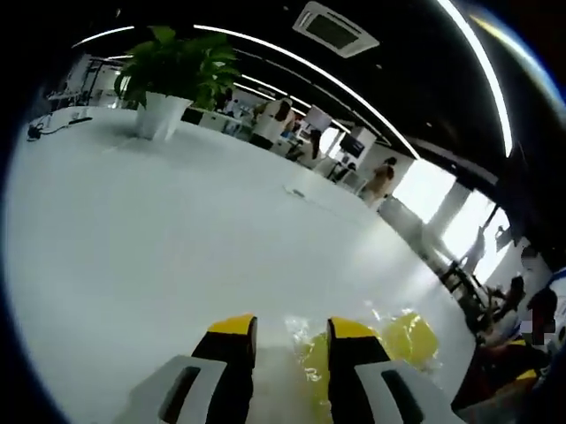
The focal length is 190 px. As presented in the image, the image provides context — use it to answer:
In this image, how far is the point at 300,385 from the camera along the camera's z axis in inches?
4.27

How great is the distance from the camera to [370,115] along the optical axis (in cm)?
424.2

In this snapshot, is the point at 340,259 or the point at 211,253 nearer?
the point at 211,253

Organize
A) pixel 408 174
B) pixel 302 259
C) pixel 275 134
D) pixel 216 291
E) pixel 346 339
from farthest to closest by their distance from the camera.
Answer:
pixel 408 174, pixel 275 134, pixel 302 259, pixel 216 291, pixel 346 339

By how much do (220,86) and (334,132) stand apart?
6266 mm

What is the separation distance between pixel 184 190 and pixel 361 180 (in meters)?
3.249

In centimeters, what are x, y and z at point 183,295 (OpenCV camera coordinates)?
(-8.9, 5.3, 12.7)

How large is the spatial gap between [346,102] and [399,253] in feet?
17.804

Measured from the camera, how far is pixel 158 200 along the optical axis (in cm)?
19.8

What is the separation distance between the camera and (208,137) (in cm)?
60.8

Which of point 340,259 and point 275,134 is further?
point 275,134

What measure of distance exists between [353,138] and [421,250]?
2493mm

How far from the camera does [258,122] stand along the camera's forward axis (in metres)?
2.260

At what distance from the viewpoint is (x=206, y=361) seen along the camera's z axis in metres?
0.055

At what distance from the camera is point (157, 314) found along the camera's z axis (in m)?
0.100

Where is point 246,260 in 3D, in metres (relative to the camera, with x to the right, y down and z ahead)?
(-0.052, 0.033, 0.202)

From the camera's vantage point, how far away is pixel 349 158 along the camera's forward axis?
139.84 inches
